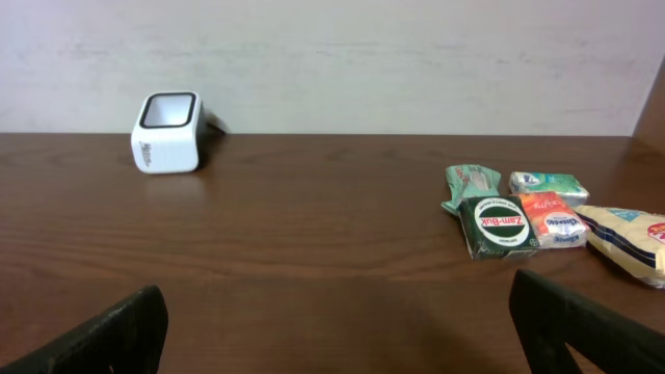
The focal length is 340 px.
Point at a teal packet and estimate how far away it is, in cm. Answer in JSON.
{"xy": [472, 180], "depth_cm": 41.8}
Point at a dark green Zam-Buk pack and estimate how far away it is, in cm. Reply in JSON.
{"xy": [500, 235], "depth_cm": 33.5}
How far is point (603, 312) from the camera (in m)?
0.07
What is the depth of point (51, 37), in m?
0.53
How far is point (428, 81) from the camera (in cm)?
56.3
